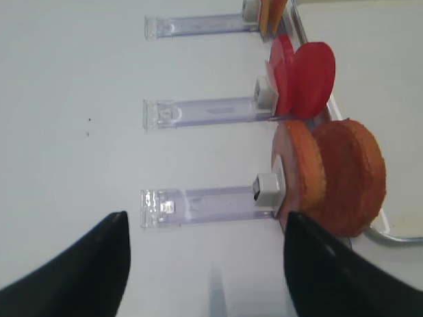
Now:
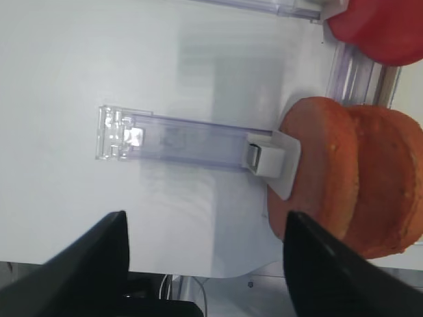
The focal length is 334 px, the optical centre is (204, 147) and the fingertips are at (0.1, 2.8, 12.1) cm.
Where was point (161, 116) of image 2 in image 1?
[185, 190]
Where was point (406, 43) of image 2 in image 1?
[315, 96]
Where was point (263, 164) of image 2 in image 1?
[262, 185]
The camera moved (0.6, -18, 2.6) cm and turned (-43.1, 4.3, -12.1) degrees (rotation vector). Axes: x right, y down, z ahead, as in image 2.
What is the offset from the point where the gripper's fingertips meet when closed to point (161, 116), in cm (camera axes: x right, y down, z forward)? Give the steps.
Same point in image 1: (185, 190)
Lens distortion: small
With the camera's turn undone = (185, 190) rotated by (43.1, -4.3, 12.1) degrees = (173, -103)
Shift in y = -103 - 116 = -219 px
Pixels from centre = -103 - 147 = -250 px
Depth = (focal length · move down - pixels from centre · move ahead) / shift = (334 · (-18) - (-250) · 2.6) / (-219) = (-6012 - (-650)) / (-219) = -5362 / (-219) = 24.5 cm
Right of the camera = (x - centre x) · depth / focal length = (161 - 204) · 24.5 / 334 = -3.2 cm
Down from the camera = (y - centre y) · depth / focal length = (116 - 147) · 24.5 / 334 = -2.3 cm
From the fingertips = (right, down, depth) - fingertips = (-3.2, -2.3, 24.5) - (0.1, 2.8, 12.1) = (-3.3, -5.1, 12.4) cm
Between the fingers? no
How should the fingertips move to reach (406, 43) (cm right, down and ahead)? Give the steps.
Same point in image 1: (315, 96)
Lens distortion: small
With the camera's turn undone = (315, 96) rotated by (43.1, -4.3, 12.1) degrees = (385, -219)
Shift in y = -219 - 43 = -262 px
Pixels from centre = -219 - 147 = -366 px
Depth = (focal length · move down - pixels from centre · move ahead) / shift = (334 · (-18) - (-366) · 2.6) / (-262) = (-6012 - (-951.6)) / (-262) = -5060.4 / (-262) = 19.3 cm
Right of the camera ≈ 11.5 cm
Down from the camera ≈ -5.9 cm
From the fingertips = (right, down, depth) - fingertips = (11.5, -5.9, 19.3) - (0.1, 2.8, 12.1) = (11.4, -8.7, 7.2) cm
Between the fingers? no
